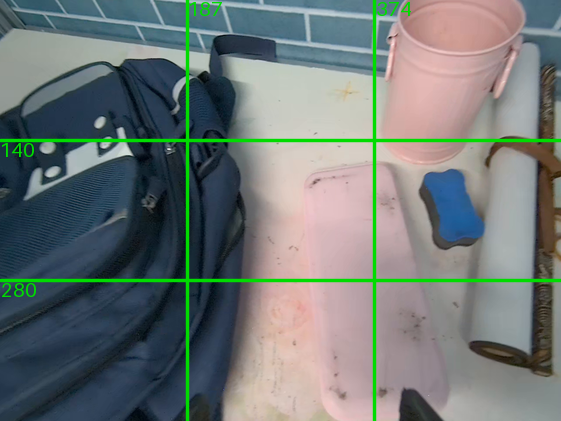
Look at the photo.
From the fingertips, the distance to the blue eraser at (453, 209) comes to 236 mm.
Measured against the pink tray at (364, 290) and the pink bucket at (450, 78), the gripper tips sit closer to the pink tray.
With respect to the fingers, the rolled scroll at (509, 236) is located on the right.
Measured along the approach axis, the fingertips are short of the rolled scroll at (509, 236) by 152 mm.
